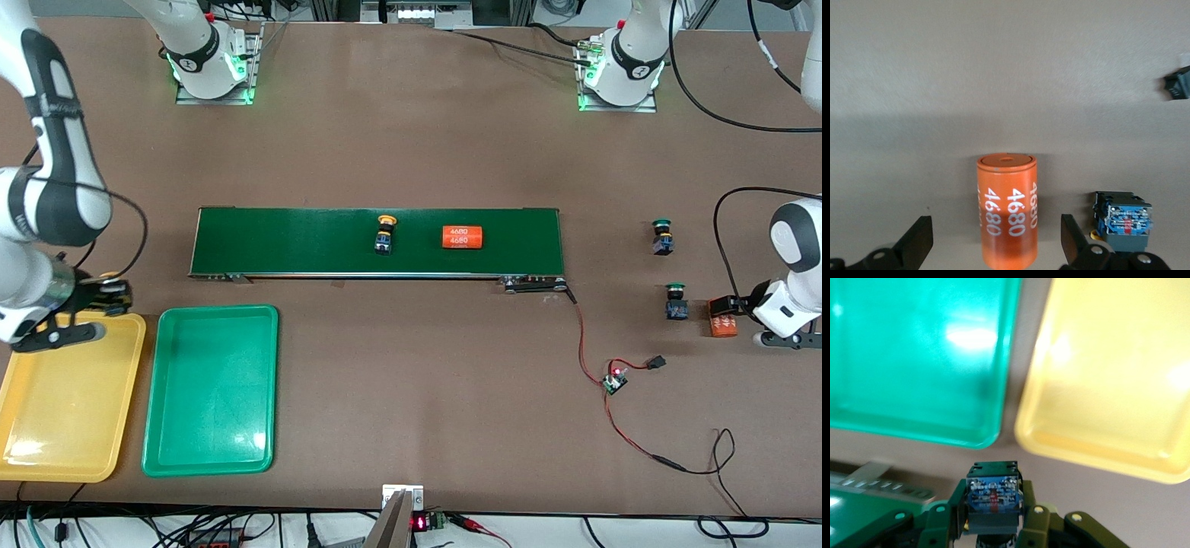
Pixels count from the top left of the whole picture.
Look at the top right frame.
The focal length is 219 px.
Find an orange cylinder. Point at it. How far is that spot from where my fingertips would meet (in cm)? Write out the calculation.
Where the fingertips would meet: at (998, 219), depth ≈ 16.4 cm
Orange cylinder: at (1007, 213), depth ≈ 15.2 cm
Ahead = object depth - fingertip depth = 15.2 - 16.4 = -1.2 cm
Right of the fingertips ≈ 0.7 cm
Down from the fingertips ≈ -0.9 cm
Total distance = sqrt(ahead^2 + right^2 + down^2) = sqrt((-1.2)^2 + 0.7^2 + (-0.9)^2) = 1.7 cm
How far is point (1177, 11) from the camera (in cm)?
16.9
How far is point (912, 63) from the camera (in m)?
0.175
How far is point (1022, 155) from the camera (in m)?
0.186
